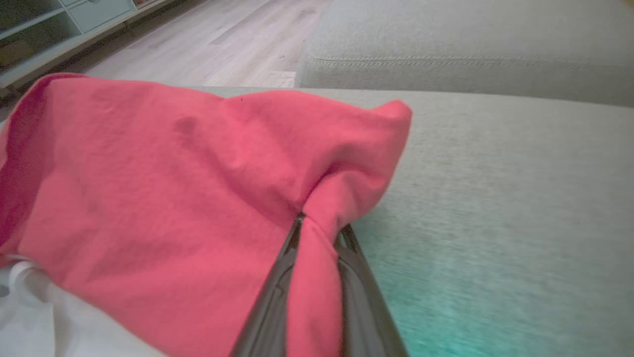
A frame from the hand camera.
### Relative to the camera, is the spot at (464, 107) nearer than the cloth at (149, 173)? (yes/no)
no

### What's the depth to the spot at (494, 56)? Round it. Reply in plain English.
Its depth is about 12 in.

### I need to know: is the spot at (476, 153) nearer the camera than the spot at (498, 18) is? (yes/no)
yes

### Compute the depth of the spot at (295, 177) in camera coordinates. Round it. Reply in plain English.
Somewhere near 4 in.

